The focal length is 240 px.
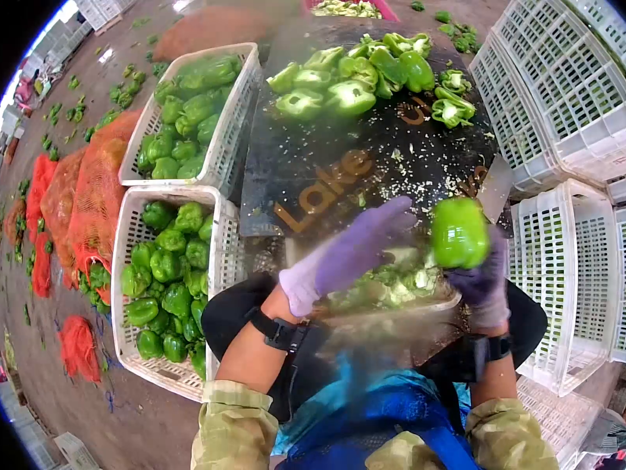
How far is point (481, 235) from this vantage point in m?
0.234

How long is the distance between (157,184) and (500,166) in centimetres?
84.9

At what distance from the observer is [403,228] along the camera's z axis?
31.1 centimetres

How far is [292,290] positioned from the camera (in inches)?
10.60

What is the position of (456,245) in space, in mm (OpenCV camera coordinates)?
(163, 10, 240)

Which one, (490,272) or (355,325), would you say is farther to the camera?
(355,325)

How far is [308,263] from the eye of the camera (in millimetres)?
269

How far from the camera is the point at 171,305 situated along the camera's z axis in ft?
1.932

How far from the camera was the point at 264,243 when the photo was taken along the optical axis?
748 millimetres

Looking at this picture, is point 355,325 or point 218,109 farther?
point 355,325

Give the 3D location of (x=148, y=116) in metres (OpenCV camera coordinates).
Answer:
(-0.552, -0.397, 0.590)

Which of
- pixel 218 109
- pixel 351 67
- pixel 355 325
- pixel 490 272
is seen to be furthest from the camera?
pixel 355 325

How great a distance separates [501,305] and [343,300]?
37.1 cm

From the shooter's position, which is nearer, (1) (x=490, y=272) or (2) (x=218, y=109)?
(1) (x=490, y=272)

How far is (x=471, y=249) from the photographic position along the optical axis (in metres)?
0.234

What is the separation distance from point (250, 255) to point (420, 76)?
696 mm

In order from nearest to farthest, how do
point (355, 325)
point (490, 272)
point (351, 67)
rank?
point (490, 272), point (351, 67), point (355, 325)

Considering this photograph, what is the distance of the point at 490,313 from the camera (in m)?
0.247

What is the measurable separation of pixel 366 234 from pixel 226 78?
61.0cm

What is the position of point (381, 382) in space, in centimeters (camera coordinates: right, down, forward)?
(11.0, 24.5, 33.5)

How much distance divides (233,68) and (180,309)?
0.697m

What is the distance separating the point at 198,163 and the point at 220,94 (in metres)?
0.217

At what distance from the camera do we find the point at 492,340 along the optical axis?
0.226 meters
